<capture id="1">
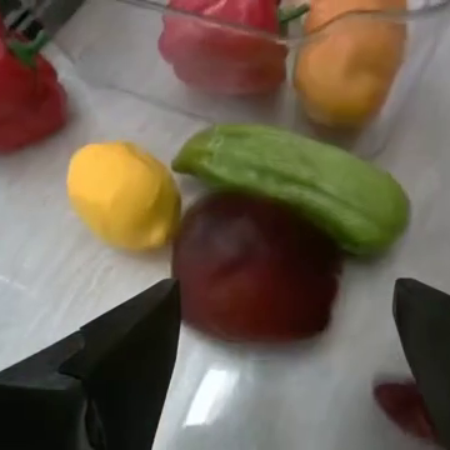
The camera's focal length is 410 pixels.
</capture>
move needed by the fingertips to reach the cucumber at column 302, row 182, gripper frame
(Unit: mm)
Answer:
right 15 mm, up 10 mm, forward 93 mm
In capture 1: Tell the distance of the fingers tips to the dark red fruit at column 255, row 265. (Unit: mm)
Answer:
approximately 45 mm
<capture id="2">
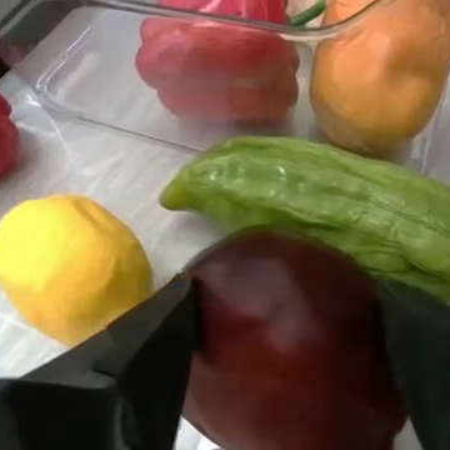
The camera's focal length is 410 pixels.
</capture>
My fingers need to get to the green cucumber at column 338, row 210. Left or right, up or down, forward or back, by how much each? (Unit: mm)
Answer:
right 17 mm, up 18 mm, forward 23 mm
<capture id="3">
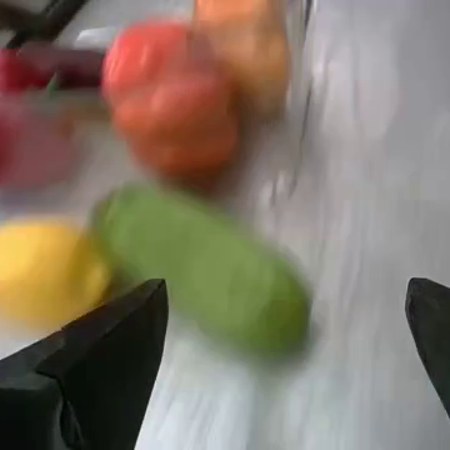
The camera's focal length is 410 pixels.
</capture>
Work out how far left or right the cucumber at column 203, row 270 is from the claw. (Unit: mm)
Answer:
left 29 mm
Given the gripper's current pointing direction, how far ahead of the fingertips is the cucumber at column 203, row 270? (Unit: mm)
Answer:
approximately 49 mm
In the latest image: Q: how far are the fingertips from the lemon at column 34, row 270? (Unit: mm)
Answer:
approximately 120 mm
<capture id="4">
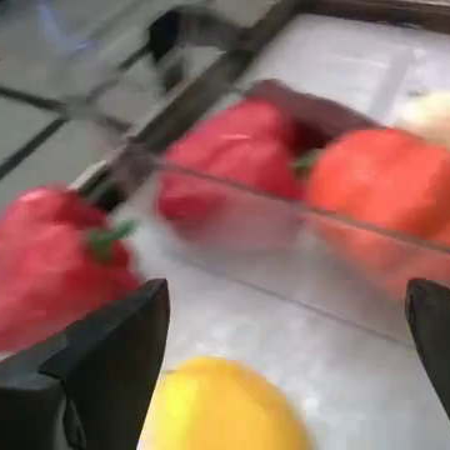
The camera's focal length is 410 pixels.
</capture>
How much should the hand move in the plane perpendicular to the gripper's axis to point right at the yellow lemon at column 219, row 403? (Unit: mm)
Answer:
left 21 mm, down 50 mm
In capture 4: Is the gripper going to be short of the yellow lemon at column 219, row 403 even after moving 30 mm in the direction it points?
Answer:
no
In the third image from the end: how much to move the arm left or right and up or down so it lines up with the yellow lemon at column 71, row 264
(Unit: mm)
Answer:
left 66 mm, up 2 mm
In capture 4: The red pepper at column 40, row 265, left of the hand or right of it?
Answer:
left
